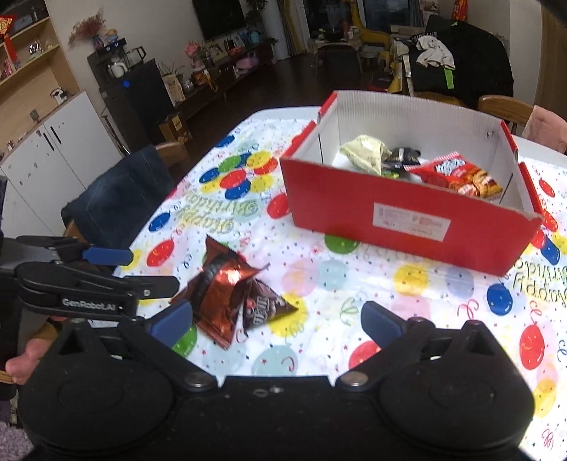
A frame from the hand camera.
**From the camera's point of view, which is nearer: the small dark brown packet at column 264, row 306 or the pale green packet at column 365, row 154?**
That's the small dark brown packet.

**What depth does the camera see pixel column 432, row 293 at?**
Somewhere near 24.3 cm.

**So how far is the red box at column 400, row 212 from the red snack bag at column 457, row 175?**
Close to 11.2 cm.

